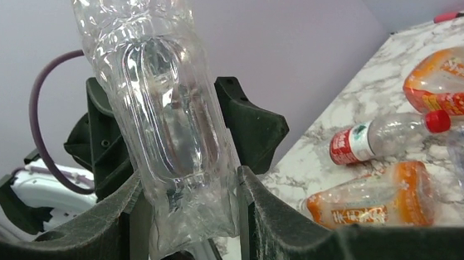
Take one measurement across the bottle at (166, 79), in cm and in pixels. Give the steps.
True size ≈ 4.7 cm
Edges: (108, 96), (208, 68)
Size in pixels = √((208 - 108)² + (96 - 68)²) = 104 px
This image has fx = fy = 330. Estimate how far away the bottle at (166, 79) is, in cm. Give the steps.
Depth = focal length · true size / size in pixels = 330 · 4.7 / 104 = 14.9 cm
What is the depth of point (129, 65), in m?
0.138
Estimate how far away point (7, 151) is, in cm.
73.8
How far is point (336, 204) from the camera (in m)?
0.474
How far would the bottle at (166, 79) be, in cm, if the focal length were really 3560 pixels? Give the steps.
Depth = focal length · true size / size in pixels = 3560 · 4.7 / 104 = 160.9 cm
